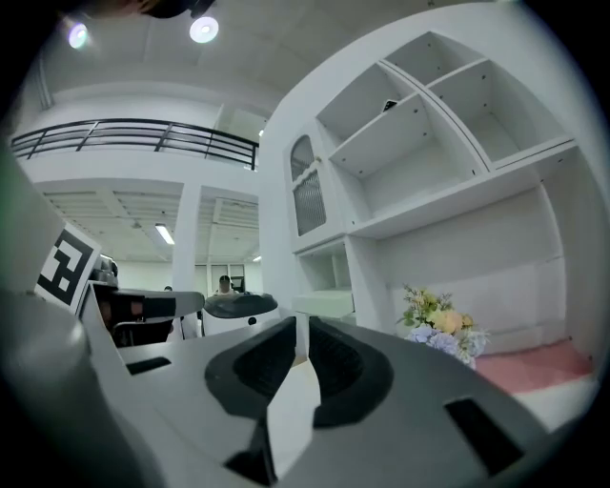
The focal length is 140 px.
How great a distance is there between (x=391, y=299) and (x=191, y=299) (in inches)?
25.21

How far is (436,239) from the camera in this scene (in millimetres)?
402

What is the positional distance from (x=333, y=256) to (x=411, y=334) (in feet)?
1.773

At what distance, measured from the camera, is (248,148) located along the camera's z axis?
2188mm

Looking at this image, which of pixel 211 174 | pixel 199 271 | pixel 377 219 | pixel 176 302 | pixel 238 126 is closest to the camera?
pixel 176 302

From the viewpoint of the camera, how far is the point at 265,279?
155.9 cm

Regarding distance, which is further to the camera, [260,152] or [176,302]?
[260,152]

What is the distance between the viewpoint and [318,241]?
0.514 metres

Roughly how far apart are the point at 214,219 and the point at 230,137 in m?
1.511

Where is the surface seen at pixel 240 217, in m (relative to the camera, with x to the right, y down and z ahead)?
(-1.275, -0.559, 2.718)

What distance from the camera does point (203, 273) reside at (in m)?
5.186

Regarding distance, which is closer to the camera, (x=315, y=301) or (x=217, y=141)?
(x=315, y=301)

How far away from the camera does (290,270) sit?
1143 millimetres

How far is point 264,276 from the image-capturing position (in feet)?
5.228

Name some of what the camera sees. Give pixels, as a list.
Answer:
- thin slit [302,329]

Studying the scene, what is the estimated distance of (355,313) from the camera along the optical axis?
0.390 m

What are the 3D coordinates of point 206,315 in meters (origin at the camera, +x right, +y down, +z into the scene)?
(-0.627, 0.445, 0.765)

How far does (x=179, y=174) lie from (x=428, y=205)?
217.7 cm
